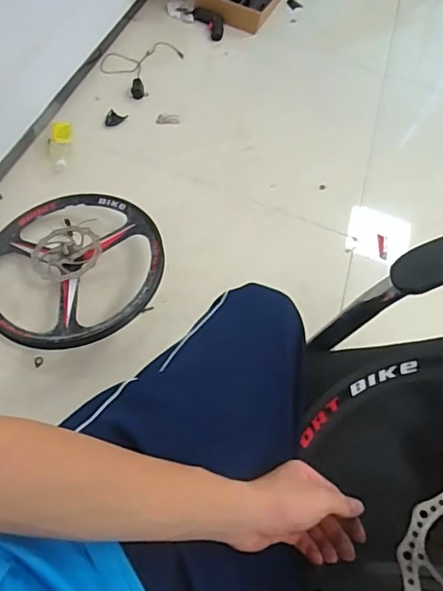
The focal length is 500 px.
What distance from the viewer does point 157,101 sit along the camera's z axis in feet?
4.977

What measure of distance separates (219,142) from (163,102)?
9.49 inches

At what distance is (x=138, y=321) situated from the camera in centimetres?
112.3

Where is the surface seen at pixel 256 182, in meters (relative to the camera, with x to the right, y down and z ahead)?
(0.098, -0.323, 1.408)

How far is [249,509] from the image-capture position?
437mm

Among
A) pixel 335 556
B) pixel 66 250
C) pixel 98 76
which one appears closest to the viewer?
pixel 335 556

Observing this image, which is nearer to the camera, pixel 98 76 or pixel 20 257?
pixel 20 257

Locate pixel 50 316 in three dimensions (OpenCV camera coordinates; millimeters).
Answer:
(-406, 48, 1154)

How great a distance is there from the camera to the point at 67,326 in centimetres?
100.3

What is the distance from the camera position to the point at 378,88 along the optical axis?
1.671 m

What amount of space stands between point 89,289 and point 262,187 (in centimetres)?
56.6

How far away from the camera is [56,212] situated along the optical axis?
1.188 m

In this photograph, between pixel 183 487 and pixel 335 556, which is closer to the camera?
pixel 183 487

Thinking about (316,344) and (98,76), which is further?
(98,76)

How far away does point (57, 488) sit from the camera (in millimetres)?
355

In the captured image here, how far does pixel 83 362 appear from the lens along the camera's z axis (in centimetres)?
107.3

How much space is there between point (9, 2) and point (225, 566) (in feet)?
4.470

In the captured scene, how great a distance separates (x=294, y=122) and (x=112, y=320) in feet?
3.123

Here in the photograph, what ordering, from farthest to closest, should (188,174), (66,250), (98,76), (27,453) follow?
(98,76) > (188,174) > (66,250) > (27,453)

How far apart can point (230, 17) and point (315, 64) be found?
1.211 feet

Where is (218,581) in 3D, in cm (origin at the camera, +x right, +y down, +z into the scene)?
(-0.5, 23.7, 44.4)

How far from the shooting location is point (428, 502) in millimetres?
484

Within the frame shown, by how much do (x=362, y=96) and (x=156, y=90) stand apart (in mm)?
670
